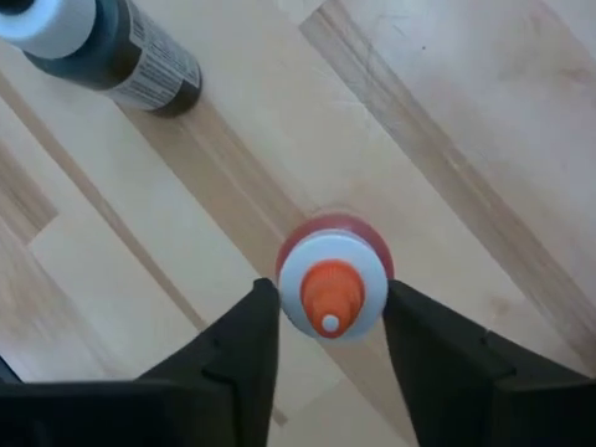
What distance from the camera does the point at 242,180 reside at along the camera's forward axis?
0.197 meters

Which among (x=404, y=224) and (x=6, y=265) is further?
(x=6, y=265)

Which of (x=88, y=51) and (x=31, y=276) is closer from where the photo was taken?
(x=88, y=51)

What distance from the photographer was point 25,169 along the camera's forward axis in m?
0.208

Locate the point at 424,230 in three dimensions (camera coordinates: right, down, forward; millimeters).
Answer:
(59, 3, 191)

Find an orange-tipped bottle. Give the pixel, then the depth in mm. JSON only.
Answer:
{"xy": [332, 288], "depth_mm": 91}

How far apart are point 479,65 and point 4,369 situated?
290 millimetres

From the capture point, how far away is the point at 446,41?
0.183 metres

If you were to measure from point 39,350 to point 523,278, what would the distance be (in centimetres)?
25.2

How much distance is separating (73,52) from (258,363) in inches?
3.99

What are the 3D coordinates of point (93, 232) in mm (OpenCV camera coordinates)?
(-106, 5, 207)

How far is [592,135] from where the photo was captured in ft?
0.591

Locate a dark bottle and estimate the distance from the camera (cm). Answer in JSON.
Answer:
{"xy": [93, 45], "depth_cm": 11.6}

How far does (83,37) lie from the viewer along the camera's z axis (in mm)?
111

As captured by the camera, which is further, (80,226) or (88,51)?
(80,226)

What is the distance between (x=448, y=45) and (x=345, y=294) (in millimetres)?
145

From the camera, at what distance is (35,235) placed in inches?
8.28

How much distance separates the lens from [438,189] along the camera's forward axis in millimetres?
189

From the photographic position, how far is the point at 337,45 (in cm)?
18.8
